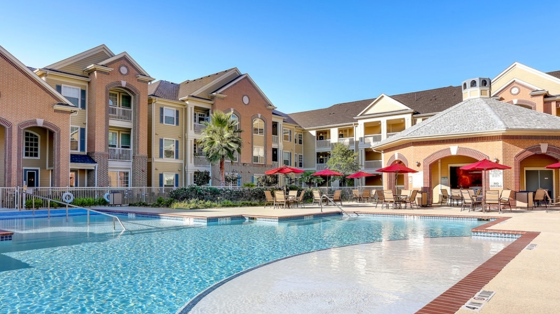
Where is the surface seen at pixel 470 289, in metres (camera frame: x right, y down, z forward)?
(2.41, 1.67, 5.23)

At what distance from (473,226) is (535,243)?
6072mm

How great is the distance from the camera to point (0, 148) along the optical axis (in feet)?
76.5

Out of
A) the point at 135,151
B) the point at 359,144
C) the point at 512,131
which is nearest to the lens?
the point at 512,131

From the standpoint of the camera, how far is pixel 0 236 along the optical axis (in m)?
11.5

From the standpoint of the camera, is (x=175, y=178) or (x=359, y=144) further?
(x=359, y=144)

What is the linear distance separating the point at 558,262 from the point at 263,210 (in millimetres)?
14329

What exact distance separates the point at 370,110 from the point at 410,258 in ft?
104

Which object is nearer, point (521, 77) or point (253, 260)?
point (253, 260)

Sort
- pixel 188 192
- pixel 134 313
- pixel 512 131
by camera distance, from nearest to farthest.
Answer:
pixel 134 313
pixel 512 131
pixel 188 192

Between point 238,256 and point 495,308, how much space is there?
5.99 metres

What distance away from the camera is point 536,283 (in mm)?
5434

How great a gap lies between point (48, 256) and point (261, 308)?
21.5 feet

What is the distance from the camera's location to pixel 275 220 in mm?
16433

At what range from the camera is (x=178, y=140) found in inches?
1244

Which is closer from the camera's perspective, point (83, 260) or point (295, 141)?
point (83, 260)

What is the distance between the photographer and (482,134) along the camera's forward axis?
815 inches

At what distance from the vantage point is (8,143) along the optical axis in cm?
2171

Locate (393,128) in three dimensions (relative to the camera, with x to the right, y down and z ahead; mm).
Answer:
(10943, -2724, 39353)

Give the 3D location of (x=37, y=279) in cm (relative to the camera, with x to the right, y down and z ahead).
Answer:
(-430, 217, 737)

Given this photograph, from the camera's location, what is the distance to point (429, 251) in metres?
9.28

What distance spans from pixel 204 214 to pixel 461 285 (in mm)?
13314

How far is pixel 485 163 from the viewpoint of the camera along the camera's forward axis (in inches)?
731
